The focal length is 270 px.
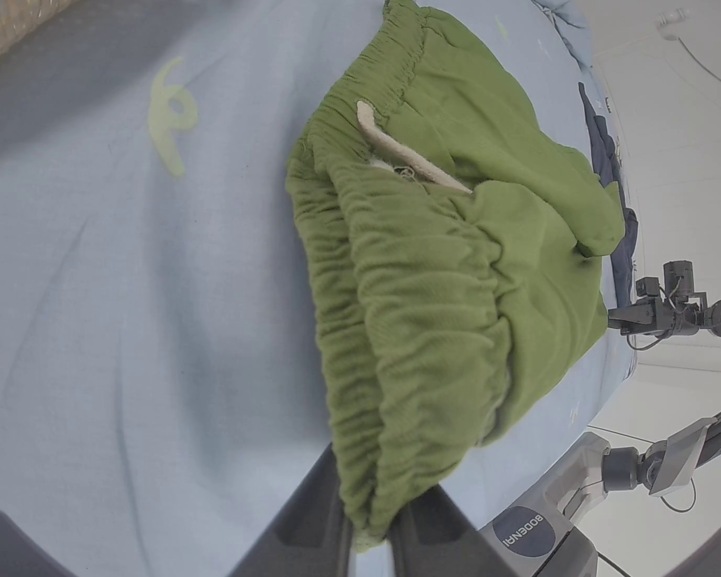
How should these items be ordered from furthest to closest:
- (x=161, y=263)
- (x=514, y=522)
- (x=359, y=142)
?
(x=514, y=522) > (x=359, y=142) > (x=161, y=263)

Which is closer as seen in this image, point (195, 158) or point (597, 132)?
point (195, 158)

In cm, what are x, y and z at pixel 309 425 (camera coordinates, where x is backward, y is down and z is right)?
(-11.3, 6.1, -2.3)

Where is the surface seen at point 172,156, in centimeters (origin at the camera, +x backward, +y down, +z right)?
(-8.7, -5.1, -7.3)

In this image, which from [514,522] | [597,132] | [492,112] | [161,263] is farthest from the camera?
[597,132]

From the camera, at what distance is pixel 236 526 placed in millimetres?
90

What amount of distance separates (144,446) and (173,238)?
0.263 ft

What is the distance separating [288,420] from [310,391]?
0.052 ft

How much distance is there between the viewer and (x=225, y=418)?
0.095 metres

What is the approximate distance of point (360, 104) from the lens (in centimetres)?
10.5

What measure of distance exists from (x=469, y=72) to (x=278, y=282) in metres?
0.168

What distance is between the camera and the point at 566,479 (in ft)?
0.987

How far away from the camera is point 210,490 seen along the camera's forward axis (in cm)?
8.7

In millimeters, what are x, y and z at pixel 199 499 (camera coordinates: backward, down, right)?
(-84, 87, -68)

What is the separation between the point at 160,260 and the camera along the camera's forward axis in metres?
0.086

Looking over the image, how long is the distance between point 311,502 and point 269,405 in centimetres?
5.5

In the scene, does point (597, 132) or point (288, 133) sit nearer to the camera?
point (288, 133)

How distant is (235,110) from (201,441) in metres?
0.137

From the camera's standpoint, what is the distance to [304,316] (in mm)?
114

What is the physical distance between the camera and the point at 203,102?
0.092 metres

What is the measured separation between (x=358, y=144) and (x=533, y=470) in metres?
0.356

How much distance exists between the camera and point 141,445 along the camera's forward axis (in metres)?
0.077
